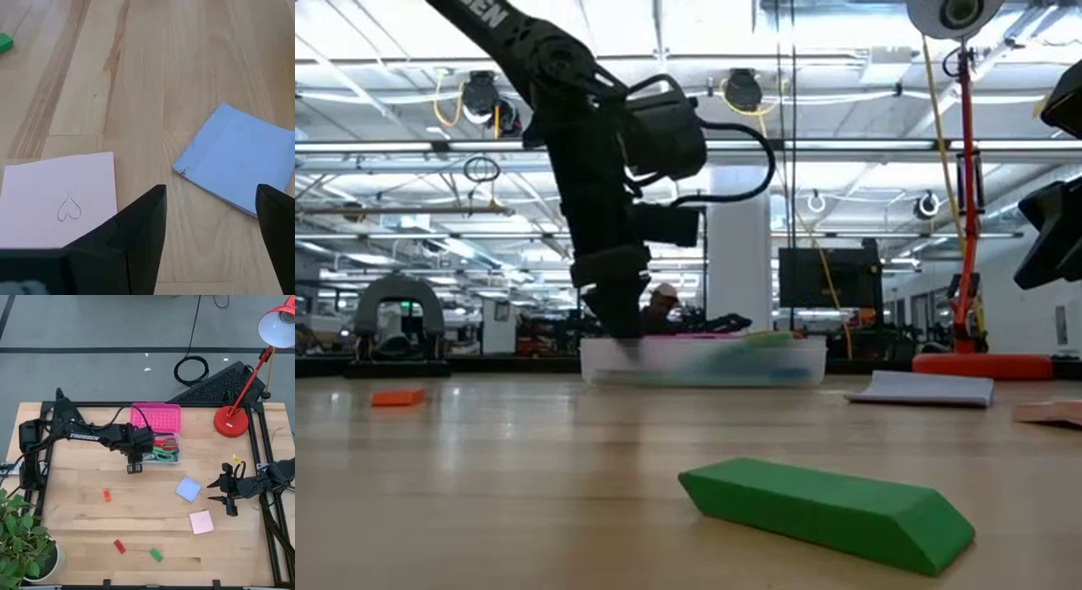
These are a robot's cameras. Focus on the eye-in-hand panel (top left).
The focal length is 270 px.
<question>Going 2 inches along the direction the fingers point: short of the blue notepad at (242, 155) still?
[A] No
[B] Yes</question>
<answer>[B]</answer>
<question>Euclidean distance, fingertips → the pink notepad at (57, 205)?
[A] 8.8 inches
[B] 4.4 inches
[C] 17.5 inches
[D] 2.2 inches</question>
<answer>[B]</answer>
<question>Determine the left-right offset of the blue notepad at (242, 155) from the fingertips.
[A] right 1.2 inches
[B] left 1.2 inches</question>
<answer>[A]</answer>
